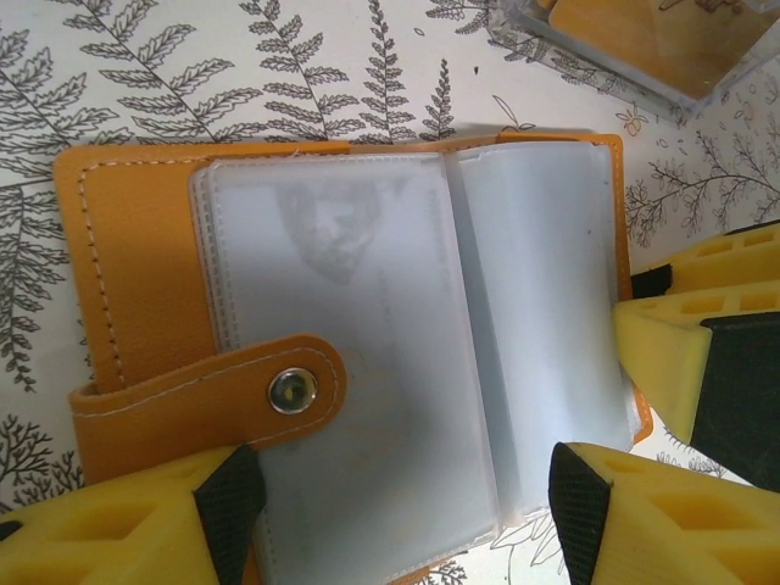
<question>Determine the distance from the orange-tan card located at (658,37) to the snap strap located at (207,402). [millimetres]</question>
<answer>About 175 millimetres, straight-line.</answer>
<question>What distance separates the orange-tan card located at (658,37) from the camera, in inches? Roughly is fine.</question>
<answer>Close to 6 inches.</answer>
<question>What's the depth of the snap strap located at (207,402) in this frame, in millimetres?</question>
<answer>85 millimetres.</answer>
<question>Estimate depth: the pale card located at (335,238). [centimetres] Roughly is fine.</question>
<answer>Its depth is about 10 centimetres.</answer>
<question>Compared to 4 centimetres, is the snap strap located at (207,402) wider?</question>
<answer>No.</answer>
